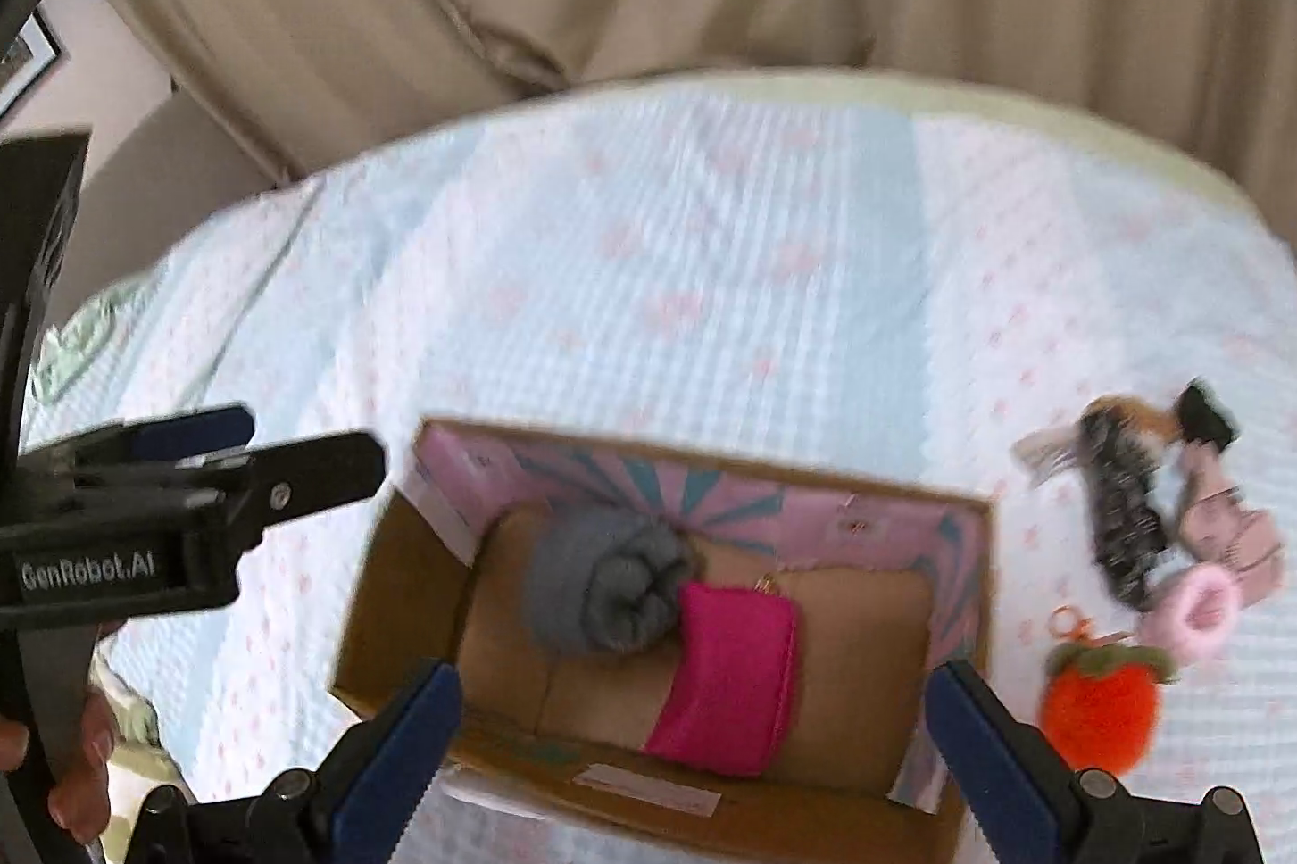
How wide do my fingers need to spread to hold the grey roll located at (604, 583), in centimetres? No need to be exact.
roughly 9 cm
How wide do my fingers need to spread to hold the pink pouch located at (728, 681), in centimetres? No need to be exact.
roughly 6 cm
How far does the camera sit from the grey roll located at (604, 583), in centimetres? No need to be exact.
28 cm or so.
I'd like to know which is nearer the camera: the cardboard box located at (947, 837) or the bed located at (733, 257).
The cardboard box is closer.
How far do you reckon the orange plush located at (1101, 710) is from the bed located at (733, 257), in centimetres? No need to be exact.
approx 41 cm
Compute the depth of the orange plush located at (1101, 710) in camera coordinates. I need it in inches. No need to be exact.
It's roughly 8 in from the lens.
